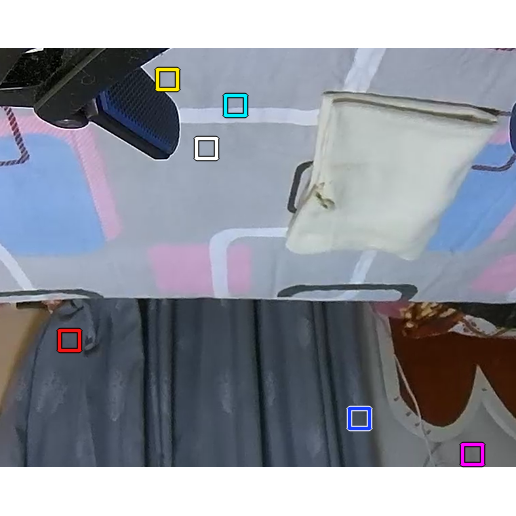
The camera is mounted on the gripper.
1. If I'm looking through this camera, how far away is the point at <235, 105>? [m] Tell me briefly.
Estimated at 0.47 meters.
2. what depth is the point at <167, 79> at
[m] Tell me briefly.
It's about 0.44 meters away.
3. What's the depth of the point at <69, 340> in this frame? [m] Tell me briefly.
Estimated at 1.54 meters.
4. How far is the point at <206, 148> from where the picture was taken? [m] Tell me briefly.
Roughly 0.53 meters.
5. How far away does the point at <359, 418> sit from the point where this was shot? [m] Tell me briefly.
I'd estimate 1.60 meters.
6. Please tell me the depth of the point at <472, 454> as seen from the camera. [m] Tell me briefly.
1.65 meters or so.
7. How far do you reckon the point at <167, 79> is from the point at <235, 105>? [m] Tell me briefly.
Somewhere around 0.07 meters.
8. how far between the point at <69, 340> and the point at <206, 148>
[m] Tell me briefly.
Roughly 1.22 meters in a straight line.
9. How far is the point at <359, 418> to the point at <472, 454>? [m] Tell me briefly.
About 0.50 meters apart.
